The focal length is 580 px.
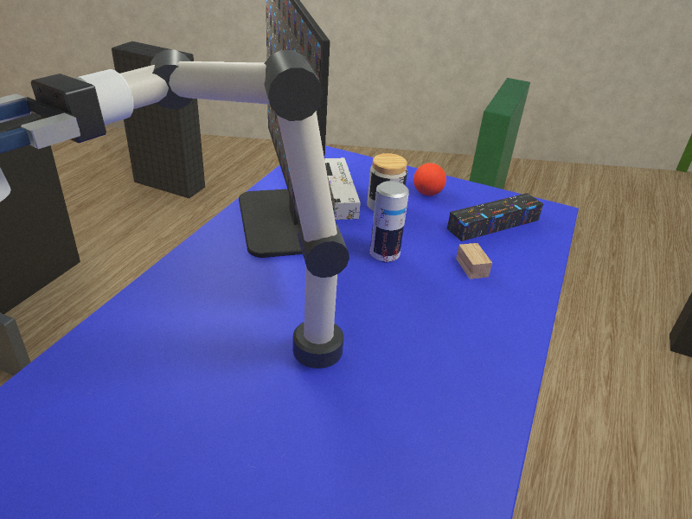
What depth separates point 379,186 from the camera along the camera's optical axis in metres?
0.934

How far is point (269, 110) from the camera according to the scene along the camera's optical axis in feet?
3.889

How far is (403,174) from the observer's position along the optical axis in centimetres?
108.1

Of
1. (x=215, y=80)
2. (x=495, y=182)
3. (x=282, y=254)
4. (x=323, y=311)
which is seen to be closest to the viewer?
(x=215, y=80)

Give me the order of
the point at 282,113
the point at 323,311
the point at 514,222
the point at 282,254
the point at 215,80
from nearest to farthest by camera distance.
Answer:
the point at 282,113, the point at 215,80, the point at 323,311, the point at 282,254, the point at 514,222

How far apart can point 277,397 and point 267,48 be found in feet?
2.323

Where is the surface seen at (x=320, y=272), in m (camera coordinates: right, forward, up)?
(-0.031, 0.689, -0.016)

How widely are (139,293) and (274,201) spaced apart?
0.338 m

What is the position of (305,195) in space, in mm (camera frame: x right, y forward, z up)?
(-44, 634, 71)

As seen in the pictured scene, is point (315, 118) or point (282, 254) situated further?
point (282, 254)

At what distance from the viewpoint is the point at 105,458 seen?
25.60 inches

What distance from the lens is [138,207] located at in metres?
2.777

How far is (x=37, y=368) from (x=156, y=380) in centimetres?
15.6

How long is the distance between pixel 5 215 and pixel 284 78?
1.840m

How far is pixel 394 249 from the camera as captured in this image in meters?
0.976

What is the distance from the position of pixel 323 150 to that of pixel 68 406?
44.5 centimetres

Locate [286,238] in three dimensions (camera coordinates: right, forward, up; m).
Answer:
(-0.105, 1.017, 0.037)

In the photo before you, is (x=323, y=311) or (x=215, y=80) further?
(x=323, y=311)

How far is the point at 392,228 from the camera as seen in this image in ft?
3.112

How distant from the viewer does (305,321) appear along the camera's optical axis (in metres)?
0.762

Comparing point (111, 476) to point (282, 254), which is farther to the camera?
point (282, 254)

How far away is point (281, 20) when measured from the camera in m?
0.919

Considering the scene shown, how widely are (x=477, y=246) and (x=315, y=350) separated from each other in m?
0.384
